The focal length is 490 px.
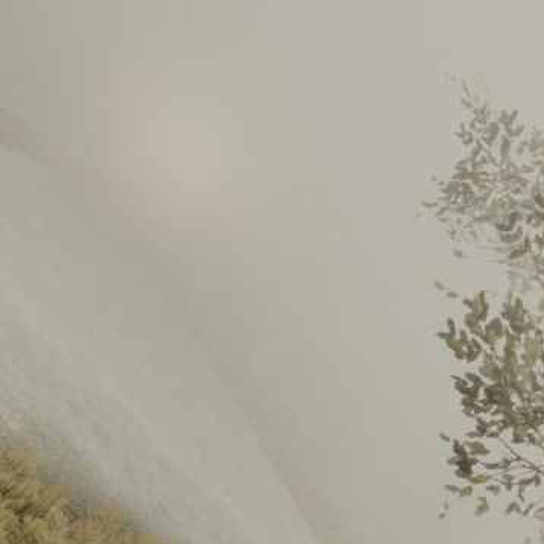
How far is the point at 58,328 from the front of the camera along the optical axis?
47.8ft

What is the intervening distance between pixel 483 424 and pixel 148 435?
40.5ft

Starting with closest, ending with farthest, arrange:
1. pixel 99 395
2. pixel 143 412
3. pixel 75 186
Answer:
pixel 99 395 < pixel 143 412 < pixel 75 186

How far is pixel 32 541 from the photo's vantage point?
18.3ft

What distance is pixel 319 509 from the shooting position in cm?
3221

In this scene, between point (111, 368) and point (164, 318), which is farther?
point (164, 318)

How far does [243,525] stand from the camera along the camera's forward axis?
618 inches

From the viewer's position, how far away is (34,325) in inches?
502

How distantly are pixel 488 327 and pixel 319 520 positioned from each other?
2727cm

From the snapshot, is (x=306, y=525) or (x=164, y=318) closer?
(x=306, y=525)

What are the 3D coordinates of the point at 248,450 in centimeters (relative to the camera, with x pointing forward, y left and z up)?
(3069, 154, -1186)

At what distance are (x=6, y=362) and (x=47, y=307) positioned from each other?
637cm

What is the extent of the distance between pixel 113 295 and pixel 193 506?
19.8 meters

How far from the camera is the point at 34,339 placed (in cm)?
1189

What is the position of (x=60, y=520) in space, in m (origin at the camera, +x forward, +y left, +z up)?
(6.00, 2.74, -3.23)

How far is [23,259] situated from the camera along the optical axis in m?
17.8

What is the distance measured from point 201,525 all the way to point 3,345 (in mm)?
6375

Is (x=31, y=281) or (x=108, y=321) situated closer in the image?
(x=31, y=281)

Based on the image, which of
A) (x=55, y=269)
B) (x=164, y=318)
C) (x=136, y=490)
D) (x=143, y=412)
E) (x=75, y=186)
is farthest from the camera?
(x=75, y=186)
